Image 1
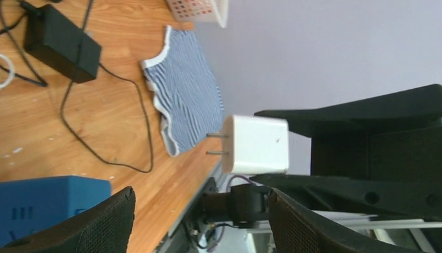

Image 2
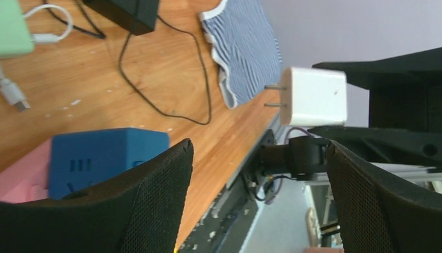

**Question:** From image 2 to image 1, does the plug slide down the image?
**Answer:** Yes.

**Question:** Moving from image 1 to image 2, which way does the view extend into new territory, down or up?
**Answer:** Down.

